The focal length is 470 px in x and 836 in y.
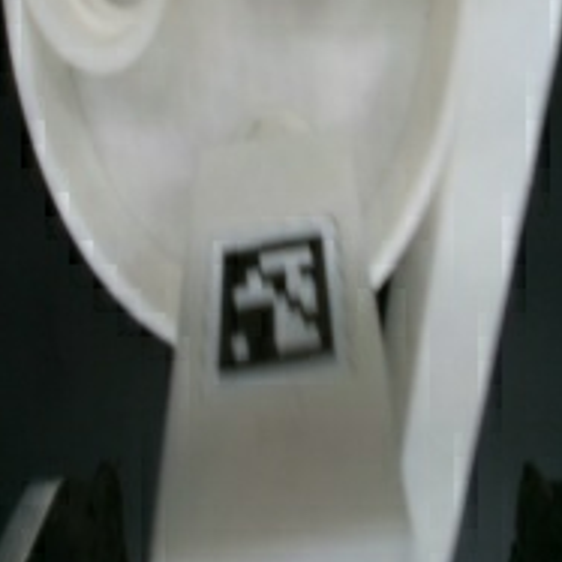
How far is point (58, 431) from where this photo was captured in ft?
0.55

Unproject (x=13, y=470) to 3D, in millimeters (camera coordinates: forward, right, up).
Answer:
(169, -93, -37)

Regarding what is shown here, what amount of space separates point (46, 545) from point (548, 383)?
163 mm

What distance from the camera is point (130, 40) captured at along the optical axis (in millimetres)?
105

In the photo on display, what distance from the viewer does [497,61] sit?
4.35 inches

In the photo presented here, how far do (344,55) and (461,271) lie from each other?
0.148 feet

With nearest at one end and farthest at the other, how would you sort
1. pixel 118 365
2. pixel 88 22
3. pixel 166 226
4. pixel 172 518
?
pixel 172 518 → pixel 88 22 → pixel 166 226 → pixel 118 365

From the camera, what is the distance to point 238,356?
0.272 feet

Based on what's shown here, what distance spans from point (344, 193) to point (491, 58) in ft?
0.14

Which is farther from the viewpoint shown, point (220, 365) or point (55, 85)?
point (55, 85)

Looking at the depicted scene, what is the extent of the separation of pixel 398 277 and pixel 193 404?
0.278 ft

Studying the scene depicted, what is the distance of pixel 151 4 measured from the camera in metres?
0.10

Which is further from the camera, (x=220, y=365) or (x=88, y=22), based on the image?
(x=88, y=22)

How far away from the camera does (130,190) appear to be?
5.26 inches

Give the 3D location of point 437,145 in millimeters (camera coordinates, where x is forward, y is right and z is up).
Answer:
(114, 38, 18)

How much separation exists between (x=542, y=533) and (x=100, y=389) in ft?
0.44

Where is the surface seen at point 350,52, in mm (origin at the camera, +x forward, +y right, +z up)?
(127, 19, 35)

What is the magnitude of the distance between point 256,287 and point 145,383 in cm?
8.6

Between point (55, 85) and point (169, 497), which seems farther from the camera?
point (55, 85)

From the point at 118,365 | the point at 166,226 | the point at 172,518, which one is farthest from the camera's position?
the point at 118,365

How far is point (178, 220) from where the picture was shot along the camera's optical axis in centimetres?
13.6

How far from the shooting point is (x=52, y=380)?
0.16 meters

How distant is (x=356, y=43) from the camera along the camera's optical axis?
0.13 metres
